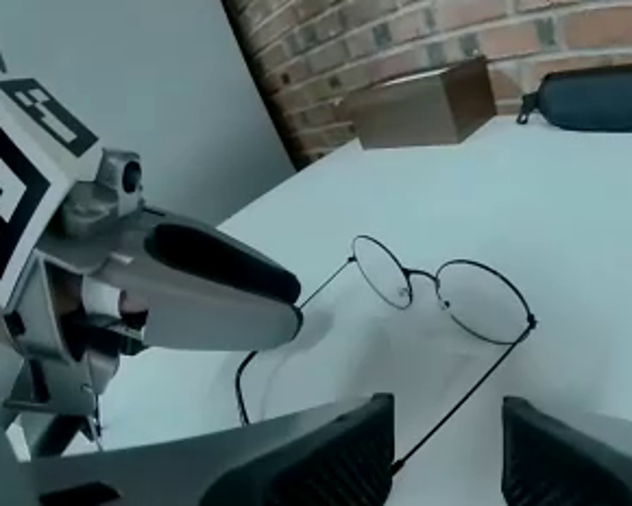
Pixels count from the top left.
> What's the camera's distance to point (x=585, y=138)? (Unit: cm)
Point (x=585, y=138) sits about 25.8 cm away.
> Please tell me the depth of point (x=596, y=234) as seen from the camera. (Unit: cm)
Estimated at 16.3 cm.
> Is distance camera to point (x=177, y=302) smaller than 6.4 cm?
nope
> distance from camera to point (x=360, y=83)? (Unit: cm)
Roughly 62.8 cm.
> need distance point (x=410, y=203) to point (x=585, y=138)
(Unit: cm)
21.0 cm
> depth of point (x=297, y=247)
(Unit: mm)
Estimated at 363 mm.
